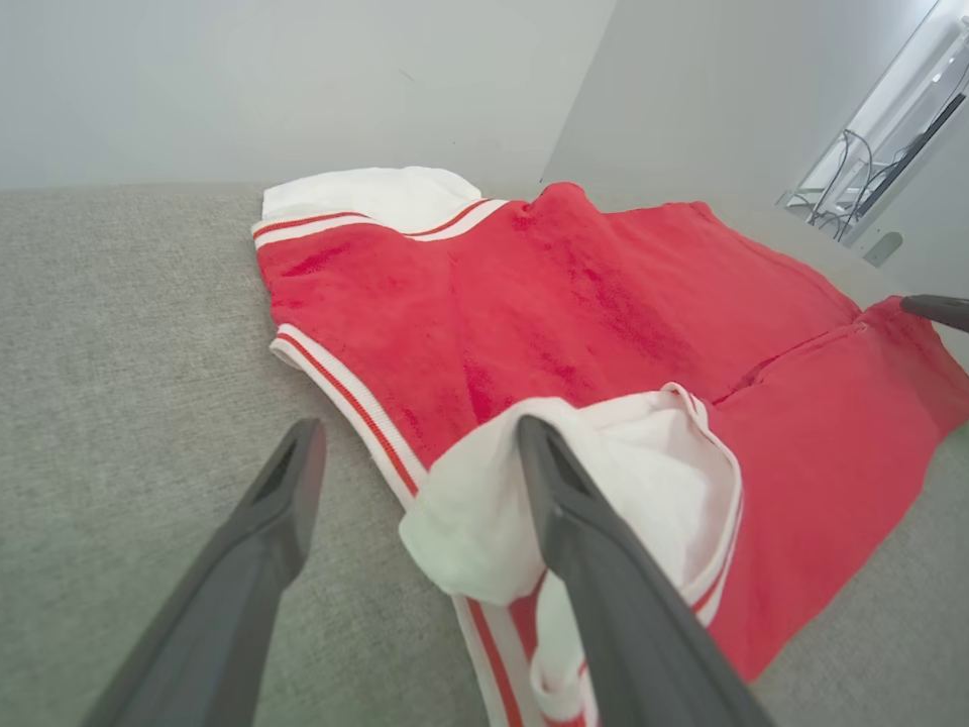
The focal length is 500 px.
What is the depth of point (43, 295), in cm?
18.4
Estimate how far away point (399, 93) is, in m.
0.506
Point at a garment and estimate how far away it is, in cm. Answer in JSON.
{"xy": [500, 306], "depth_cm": 23.2}
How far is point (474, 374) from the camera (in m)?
0.191
